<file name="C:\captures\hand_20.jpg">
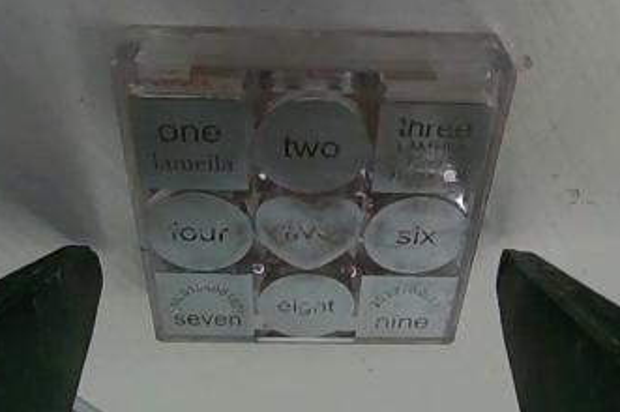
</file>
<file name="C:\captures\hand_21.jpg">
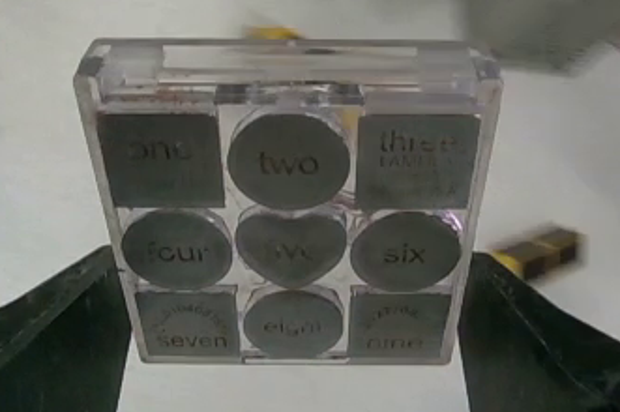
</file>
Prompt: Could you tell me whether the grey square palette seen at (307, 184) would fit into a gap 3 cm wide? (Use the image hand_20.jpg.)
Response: no

